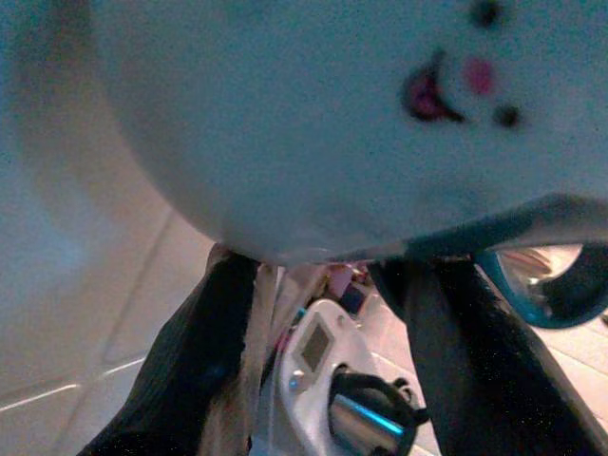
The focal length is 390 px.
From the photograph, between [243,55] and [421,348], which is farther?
[421,348]

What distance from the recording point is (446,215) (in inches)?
2.37

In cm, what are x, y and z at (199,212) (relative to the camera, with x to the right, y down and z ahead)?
(-1.8, -0.2, 7.1)

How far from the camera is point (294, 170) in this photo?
0.06 metres

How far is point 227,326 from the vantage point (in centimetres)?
6.4

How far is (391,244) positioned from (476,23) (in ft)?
0.11

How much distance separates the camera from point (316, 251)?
0.07 metres

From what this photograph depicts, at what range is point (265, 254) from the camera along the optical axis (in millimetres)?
74

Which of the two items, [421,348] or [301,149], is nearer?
[301,149]

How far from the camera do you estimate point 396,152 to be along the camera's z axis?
58mm

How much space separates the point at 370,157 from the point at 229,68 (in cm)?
2.5

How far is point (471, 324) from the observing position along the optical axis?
6.5cm

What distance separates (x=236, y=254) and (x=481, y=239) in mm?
45

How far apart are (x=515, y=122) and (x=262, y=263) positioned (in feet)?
0.16

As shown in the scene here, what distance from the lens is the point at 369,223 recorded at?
6.3 cm

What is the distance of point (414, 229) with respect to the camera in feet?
0.20

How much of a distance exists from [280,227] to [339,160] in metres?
0.02

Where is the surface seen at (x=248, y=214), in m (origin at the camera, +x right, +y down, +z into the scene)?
(-0.009, -0.001, 0.066)

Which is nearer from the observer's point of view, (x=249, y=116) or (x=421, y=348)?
(x=249, y=116)

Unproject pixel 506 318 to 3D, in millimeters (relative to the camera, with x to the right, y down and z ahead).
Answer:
(35, 16, 64)
